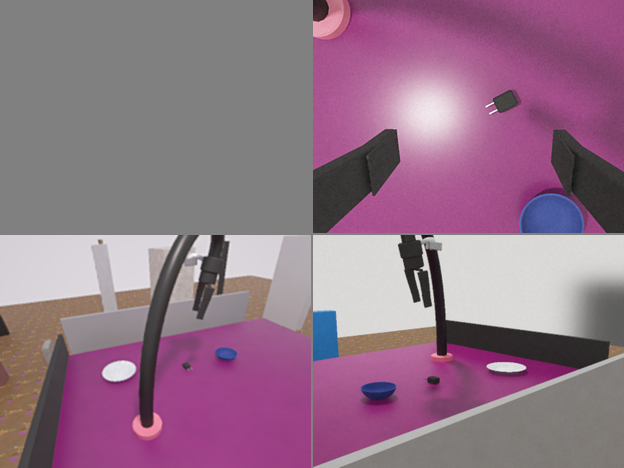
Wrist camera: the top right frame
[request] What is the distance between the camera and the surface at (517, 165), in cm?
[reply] 41.4
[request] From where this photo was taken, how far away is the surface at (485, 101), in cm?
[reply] 41.6
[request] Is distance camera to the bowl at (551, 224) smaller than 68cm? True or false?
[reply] True
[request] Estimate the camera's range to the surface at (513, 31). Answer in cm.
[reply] 40.1
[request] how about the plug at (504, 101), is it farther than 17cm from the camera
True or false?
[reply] True
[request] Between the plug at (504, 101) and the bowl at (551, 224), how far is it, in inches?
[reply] 8.6
